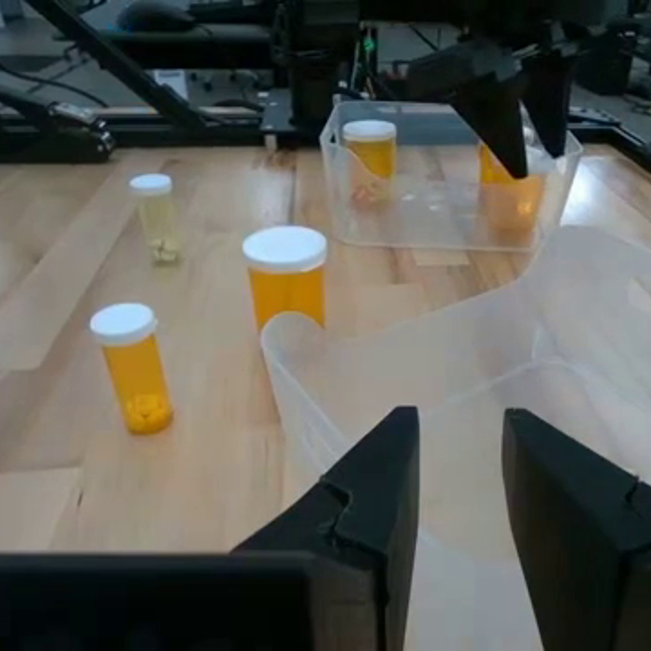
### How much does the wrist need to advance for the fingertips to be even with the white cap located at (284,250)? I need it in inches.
~8.4 in

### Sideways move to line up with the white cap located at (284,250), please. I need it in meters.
Left: 0.078 m

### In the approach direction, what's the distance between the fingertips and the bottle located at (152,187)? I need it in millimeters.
~323 mm

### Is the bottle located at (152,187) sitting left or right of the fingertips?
Left

